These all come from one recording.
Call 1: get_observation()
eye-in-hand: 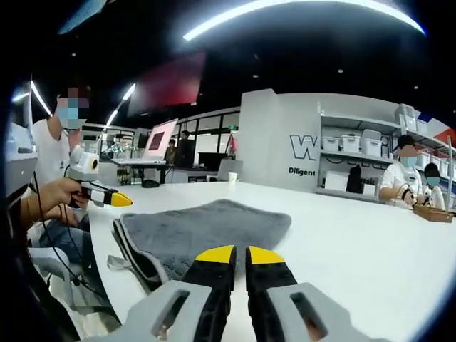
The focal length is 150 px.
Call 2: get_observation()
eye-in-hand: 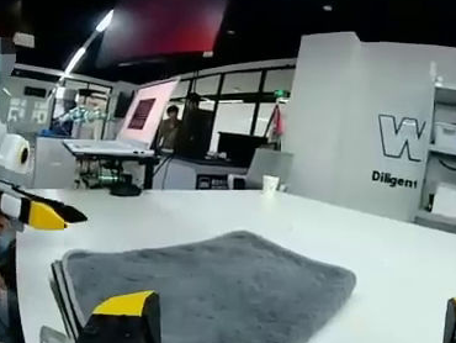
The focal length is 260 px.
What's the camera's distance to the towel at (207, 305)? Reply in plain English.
Close to 0.24 m.
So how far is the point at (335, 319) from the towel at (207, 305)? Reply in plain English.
Straight line: 0.15 m.
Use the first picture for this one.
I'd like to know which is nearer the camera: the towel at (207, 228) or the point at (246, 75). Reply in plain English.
The towel at (207, 228) is closer to the camera.
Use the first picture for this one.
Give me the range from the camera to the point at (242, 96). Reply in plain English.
Roughly 3.06 m from the viewpoint.
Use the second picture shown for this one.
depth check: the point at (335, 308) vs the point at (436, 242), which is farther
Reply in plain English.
The point at (436, 242) is further.
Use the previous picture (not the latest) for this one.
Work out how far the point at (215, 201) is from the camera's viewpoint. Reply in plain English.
Looks like 0.45 m.
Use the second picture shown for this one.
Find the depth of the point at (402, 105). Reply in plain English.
Its depth is about 2.30 m.
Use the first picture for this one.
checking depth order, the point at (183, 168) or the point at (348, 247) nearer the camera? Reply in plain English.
The point at (348, 247), by the look of it.
